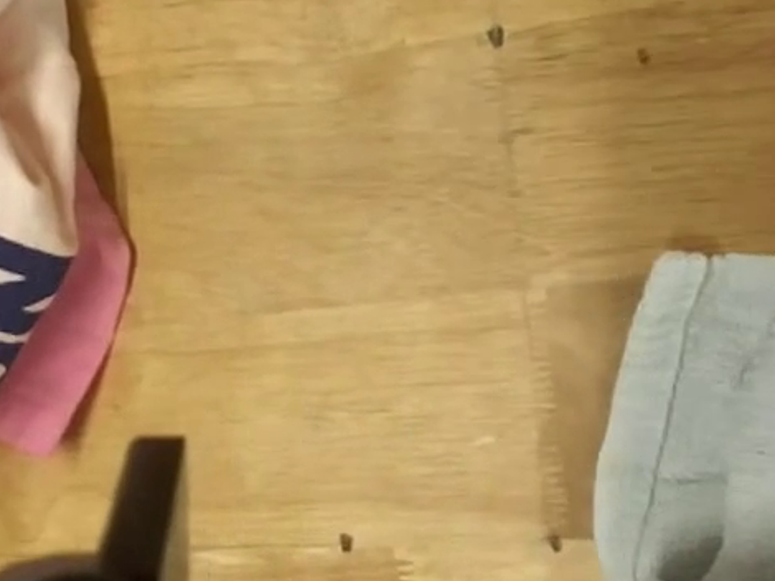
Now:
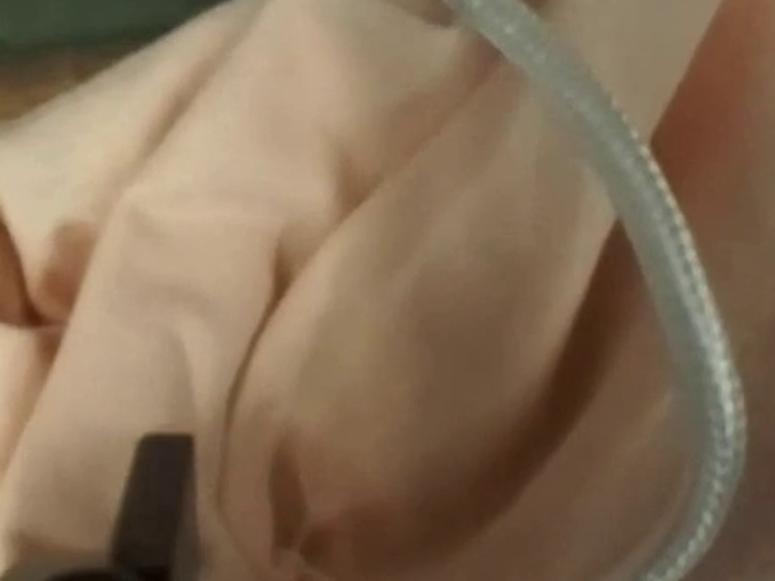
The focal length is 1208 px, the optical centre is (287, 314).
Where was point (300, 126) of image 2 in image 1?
out of view
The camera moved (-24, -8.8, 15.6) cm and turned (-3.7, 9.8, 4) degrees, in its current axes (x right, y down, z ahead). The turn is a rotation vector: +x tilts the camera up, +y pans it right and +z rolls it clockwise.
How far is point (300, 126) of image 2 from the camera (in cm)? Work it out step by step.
Match in image 1: out of view, so can't triangulate
Depth ≈ 17.3 cm
